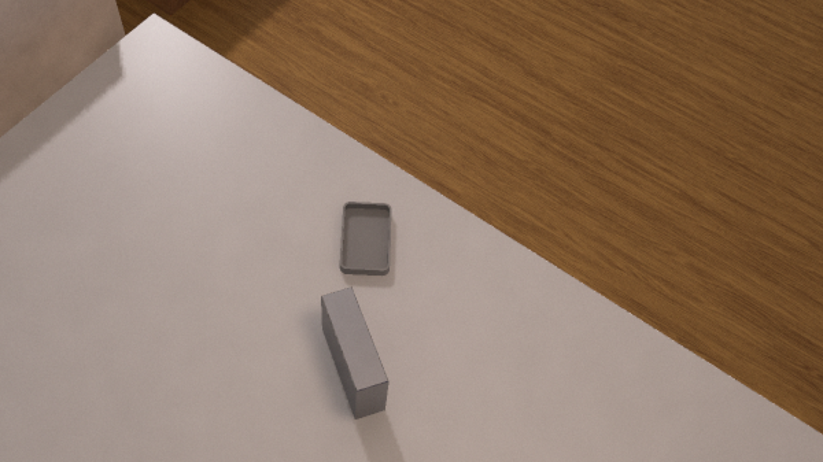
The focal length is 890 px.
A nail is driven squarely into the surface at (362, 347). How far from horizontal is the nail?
approx. 90 deg

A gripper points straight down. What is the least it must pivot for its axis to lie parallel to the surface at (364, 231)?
approx. 90 deg

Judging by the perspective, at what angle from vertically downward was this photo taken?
approx. 32 deg

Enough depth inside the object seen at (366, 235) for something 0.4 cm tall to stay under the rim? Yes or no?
yes

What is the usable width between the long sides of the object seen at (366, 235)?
approx. 4.1 cm

